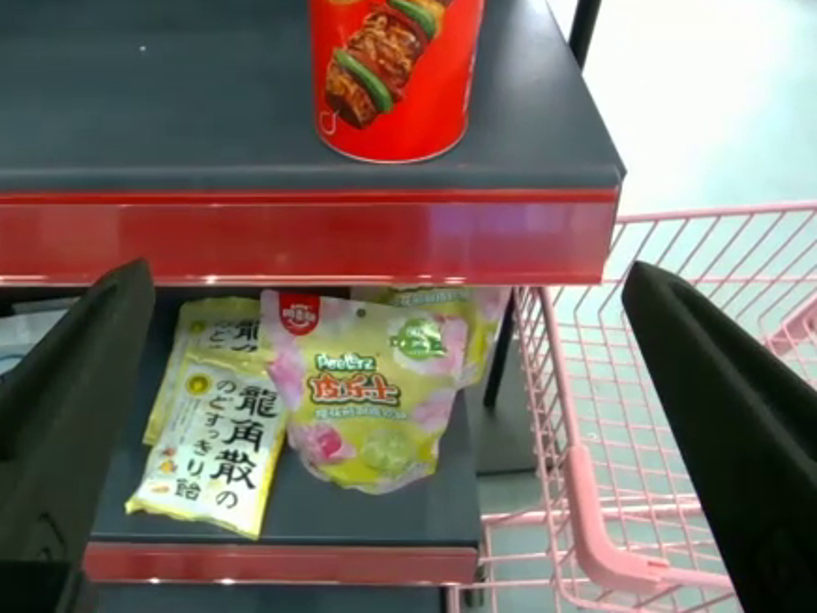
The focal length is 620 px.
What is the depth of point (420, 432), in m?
0.528
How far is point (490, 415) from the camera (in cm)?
114.7
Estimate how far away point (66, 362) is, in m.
0.094
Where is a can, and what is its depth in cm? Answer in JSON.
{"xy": [398, 12], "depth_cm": 20.0}
